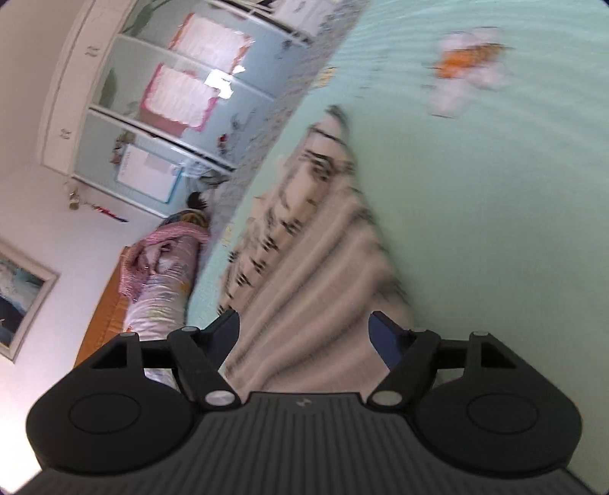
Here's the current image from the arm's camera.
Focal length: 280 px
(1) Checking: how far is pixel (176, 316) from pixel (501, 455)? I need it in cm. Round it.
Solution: 123cm.
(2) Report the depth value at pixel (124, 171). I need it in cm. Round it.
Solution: 225cm.
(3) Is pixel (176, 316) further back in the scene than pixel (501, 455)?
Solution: Yep.
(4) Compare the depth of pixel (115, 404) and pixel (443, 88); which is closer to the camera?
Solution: Pixel (115, 404).
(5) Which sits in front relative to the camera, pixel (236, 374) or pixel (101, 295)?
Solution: Pixel (236, 374).
